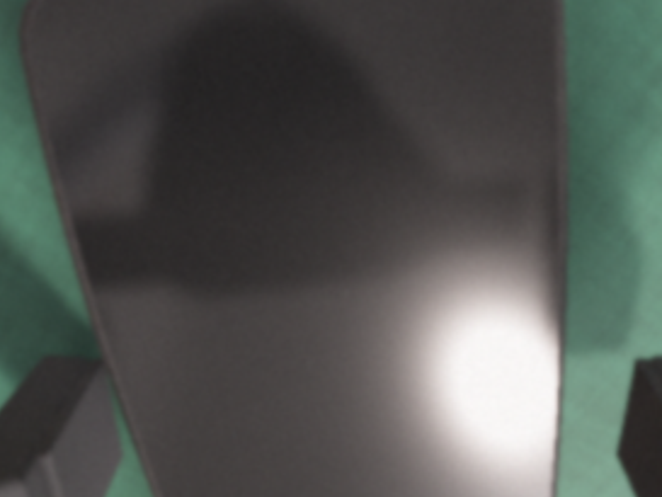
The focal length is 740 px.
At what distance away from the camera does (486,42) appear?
8.6 centimetres

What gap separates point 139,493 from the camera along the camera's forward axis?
0.123 m

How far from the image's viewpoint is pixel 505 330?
0.104 m

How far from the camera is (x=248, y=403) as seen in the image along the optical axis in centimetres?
10.6

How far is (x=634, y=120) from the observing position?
0.100m

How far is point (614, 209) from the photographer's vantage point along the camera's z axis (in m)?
0.106
